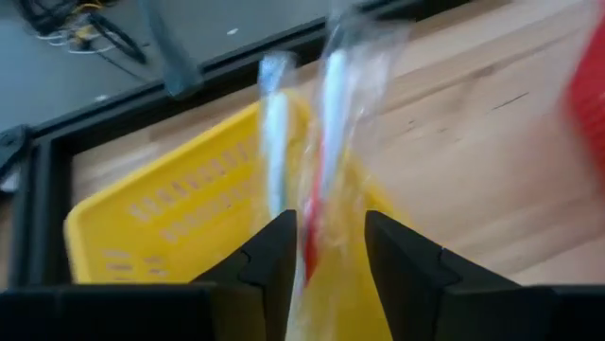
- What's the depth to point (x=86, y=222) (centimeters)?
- The camera is 12.9 centimeters from point (x=86, y=222).
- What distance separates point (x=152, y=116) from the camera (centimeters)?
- That's 21.6 centimeters.
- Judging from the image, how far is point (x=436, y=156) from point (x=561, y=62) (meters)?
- 0.112 meters or so.
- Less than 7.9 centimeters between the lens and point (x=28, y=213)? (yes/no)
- No
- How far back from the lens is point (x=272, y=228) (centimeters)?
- It's about 8.9 centimeters away.
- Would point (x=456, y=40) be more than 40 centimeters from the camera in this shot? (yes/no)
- No
